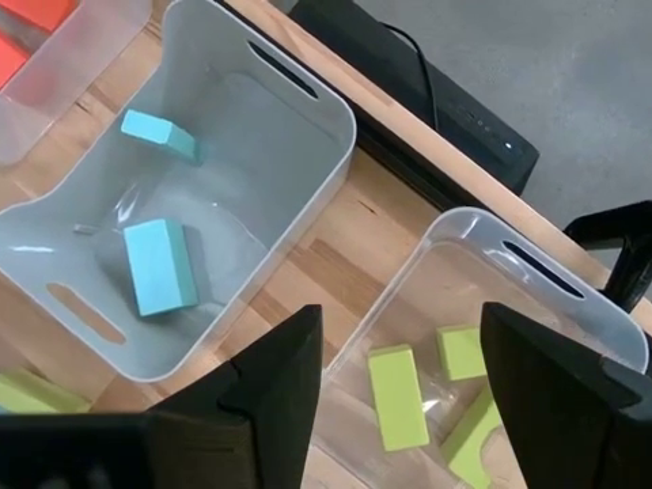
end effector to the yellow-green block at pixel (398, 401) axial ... 0.133 meters
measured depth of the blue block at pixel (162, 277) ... 0.289 meters
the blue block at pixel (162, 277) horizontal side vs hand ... left
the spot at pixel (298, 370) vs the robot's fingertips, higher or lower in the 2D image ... lower
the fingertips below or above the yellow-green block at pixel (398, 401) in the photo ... above
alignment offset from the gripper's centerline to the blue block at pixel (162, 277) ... left 0.145 meters and down 0.066 meters
